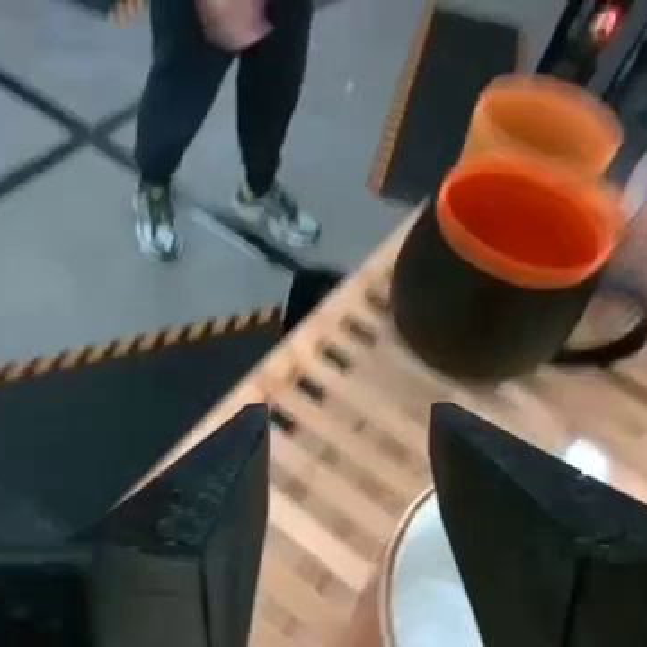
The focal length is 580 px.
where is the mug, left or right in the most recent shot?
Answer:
right
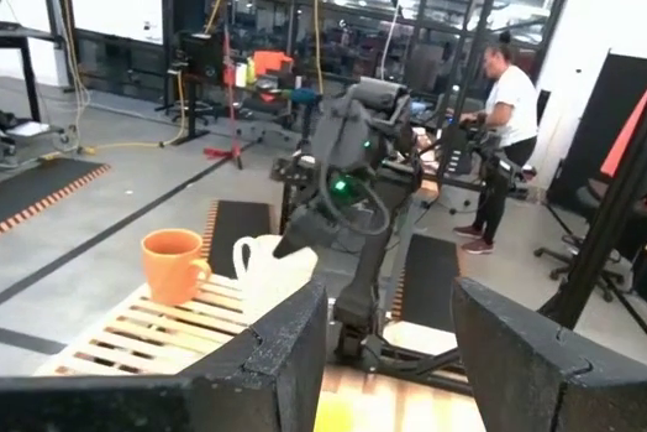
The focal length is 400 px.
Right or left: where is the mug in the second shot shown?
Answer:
left
